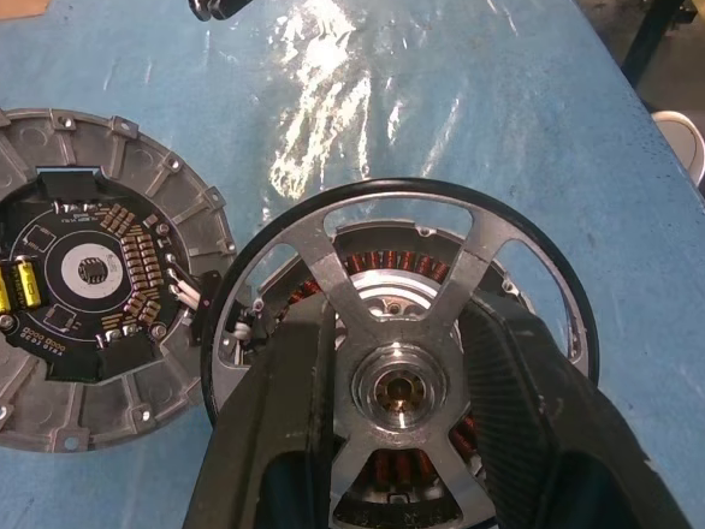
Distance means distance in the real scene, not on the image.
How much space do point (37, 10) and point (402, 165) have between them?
0.992 ft

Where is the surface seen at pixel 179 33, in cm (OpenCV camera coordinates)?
(-11.2, -15.1, 30.2)

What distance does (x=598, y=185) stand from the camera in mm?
217

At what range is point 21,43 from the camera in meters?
0.311

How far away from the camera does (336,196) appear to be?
0.090 meters

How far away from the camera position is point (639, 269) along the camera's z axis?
19.3 cm

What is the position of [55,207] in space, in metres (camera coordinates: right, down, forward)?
(-0.079, -0.015, 0.123)

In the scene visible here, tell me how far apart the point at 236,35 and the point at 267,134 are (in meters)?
0.096

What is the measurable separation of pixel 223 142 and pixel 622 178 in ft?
0.641

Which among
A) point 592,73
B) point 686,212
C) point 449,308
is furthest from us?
point 592,73

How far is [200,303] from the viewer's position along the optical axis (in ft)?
0.456

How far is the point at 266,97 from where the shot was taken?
0.860ft

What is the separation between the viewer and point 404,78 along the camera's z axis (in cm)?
26.4

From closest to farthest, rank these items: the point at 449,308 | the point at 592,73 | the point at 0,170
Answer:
the point at 449,308
the point at 0,170
the point at 592,73

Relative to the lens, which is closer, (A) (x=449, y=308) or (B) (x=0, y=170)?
(A) (x=449, y=308)

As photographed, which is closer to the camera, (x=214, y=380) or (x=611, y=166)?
(x=214, y=380)

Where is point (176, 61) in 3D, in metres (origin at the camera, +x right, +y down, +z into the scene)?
(-0.108, -0.125, 0.286)

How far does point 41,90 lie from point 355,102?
0.635ft

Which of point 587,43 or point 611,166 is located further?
point 587,43

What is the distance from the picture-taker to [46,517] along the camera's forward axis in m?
0.158

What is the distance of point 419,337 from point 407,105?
7.41 inches

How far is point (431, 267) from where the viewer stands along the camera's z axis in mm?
144

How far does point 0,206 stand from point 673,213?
0.245 m
